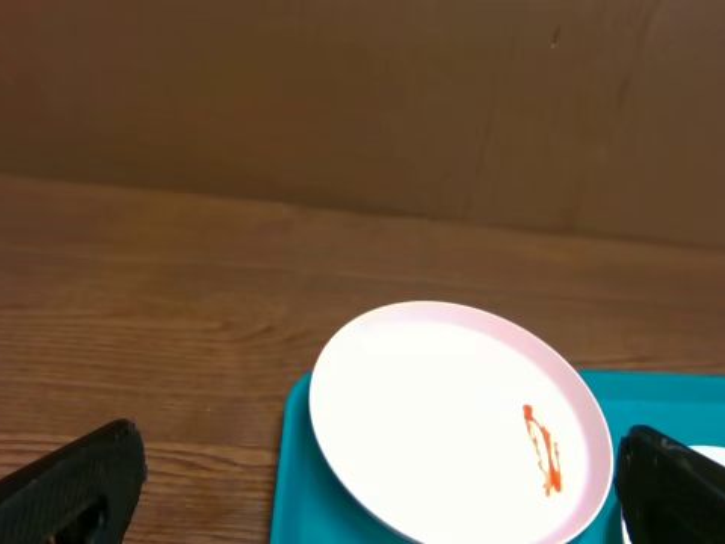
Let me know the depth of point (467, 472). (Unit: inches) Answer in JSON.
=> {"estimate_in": 11.2}
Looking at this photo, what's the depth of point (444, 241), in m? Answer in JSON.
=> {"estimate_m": 0.568}
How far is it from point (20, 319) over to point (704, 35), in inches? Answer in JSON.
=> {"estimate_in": 27.5}
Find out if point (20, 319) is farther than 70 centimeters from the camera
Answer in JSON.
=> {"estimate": false}
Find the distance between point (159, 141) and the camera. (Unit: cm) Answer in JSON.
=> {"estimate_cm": 57.4}
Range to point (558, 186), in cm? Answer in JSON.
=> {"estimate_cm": 60.2}
